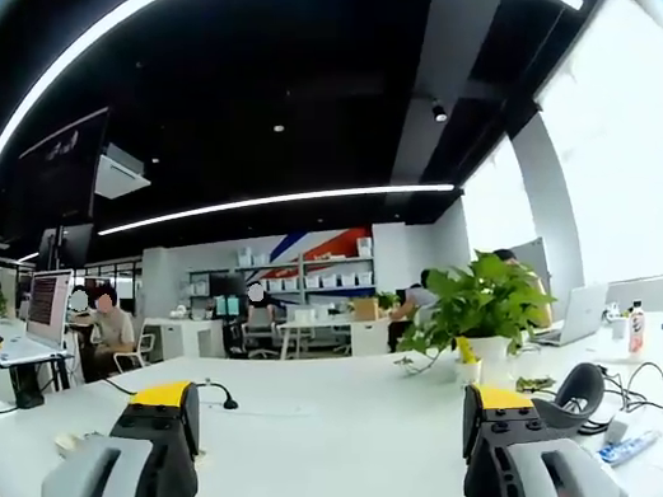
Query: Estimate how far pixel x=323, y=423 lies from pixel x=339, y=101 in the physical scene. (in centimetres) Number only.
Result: 272
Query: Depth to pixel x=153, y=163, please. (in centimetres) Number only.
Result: 288
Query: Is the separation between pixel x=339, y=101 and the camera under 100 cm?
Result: nope
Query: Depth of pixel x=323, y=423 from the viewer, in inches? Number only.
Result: 18
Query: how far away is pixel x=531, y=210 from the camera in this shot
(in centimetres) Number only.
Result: 215
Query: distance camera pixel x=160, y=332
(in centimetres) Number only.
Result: 289
